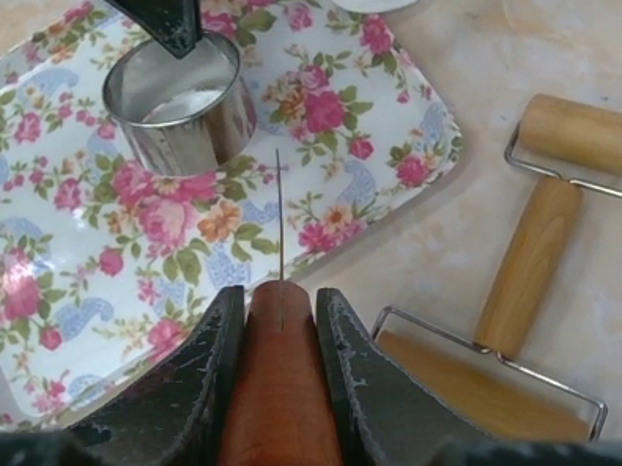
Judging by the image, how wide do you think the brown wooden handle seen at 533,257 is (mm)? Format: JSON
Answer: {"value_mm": 25}
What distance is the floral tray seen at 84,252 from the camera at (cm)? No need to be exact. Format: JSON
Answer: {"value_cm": 39}
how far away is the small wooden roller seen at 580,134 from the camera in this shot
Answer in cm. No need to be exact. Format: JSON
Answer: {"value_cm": 33}
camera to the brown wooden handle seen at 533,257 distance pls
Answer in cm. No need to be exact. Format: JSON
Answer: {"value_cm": 33}
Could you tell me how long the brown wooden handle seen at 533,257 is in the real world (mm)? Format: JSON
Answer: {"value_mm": 88}
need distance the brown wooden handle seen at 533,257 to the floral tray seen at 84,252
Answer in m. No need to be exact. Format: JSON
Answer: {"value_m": 0.24}
